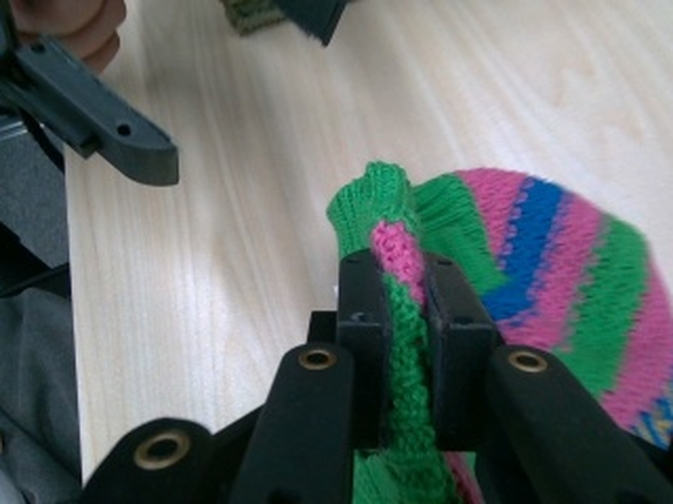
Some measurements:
Please tell me the depth of the surface at <194, 171> as seen from the camera.
Answer:
22.4 cm.
Estimate the real-world distance between the surface at <324, 131> and the surface at <194, 171>.
Answer:
6.6 cm.
The surface at <608, 196> vs the surface at <324, 131>: is the first one nearer the camera? Yes or no?
Answer:
Yes.
Compare the surface at <516, 118> with the surface at <381, 217>: which one is closer to the camera?
Answer:
The surface at <381, 217>.
From the camera, how far is the surface at <423, 129>?
Answer:
21.1 cm.
depth of the surface at <640, 59>
Answer:
20.6 cm.
Length of the straight line joining the surface at <381, 217> and the surface at <640, 59>?
Answer:
17.7 cm.
I want to know how far the surface at <423, 129> is from the surface at <516, 118>.
Answer:
4.2 cm.
